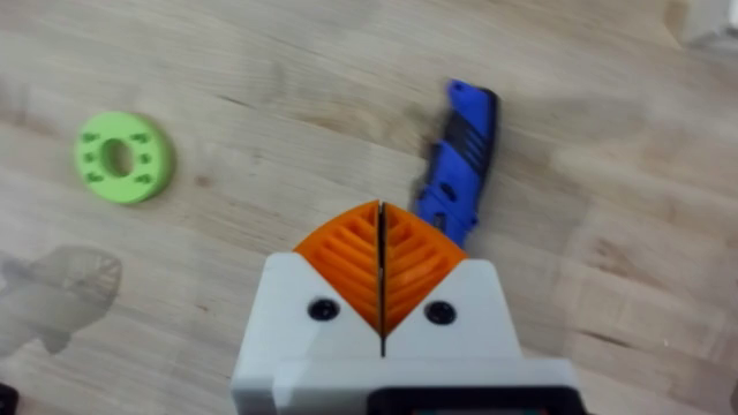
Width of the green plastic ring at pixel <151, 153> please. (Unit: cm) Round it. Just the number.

9

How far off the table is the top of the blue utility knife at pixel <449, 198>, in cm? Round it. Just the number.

4

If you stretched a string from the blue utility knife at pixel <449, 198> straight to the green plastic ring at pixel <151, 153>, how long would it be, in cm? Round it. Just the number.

28

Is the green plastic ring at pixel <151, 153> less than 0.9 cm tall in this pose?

no

